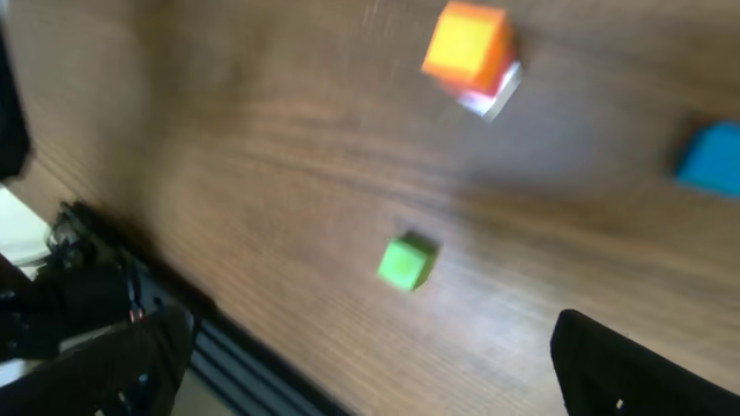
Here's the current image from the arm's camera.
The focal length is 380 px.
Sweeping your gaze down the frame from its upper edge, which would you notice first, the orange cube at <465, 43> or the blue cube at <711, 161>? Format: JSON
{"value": "the orange cube"}
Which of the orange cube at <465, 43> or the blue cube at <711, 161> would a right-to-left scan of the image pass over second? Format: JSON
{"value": "the orange cube"}
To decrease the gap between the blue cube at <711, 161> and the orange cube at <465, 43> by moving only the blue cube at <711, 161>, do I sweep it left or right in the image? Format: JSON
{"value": "left"}
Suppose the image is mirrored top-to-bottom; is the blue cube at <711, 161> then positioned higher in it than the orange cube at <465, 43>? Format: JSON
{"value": "yes"}
